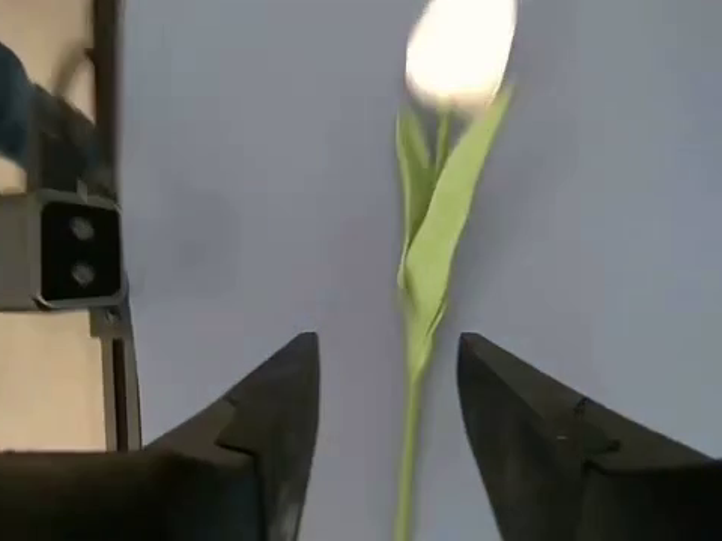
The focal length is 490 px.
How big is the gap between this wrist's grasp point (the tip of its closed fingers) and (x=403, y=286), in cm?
8.0

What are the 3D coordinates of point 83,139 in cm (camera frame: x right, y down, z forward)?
(-12.4, -5.9, 21.1)

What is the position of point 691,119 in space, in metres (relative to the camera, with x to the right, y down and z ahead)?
(0.120, -0.055, 0.178)

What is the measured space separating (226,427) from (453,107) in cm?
14.8

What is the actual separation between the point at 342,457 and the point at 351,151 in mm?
130

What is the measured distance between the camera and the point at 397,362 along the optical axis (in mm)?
200

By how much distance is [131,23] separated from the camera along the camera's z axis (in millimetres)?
230

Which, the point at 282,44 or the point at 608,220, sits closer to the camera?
the point at 608,220

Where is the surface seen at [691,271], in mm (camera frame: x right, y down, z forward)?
(120, 0, 178)

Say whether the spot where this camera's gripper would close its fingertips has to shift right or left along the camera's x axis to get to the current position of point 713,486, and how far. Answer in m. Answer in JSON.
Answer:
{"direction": "right", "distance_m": 0.022}

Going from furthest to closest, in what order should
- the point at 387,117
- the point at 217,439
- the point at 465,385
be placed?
the point at 387,117 > the point at 465,385 > the point at 217,439

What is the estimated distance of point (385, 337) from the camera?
201mm

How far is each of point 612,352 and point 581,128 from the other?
8.6 centimetres

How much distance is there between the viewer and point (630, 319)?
0.597 feet

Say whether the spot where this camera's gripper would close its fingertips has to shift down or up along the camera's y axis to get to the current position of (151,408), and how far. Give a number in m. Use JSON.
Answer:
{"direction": "down", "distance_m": 0.046}

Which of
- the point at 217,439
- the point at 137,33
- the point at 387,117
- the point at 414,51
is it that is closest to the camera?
the point at 217,439

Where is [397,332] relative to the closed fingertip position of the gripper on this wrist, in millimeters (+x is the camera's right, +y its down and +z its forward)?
(8, 7, 91)

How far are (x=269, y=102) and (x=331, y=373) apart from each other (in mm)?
122

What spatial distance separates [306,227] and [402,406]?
3.37 inches

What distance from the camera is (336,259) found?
20.7 centimetres

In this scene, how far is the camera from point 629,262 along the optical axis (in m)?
0.182

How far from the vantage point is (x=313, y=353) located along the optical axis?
0.091 metres

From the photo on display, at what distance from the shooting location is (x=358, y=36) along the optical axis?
0.206 m

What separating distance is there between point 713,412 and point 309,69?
0.677 ft

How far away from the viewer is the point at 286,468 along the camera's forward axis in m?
0.070

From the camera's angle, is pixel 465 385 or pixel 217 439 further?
pixel 465 385

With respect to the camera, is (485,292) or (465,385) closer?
(465,385)
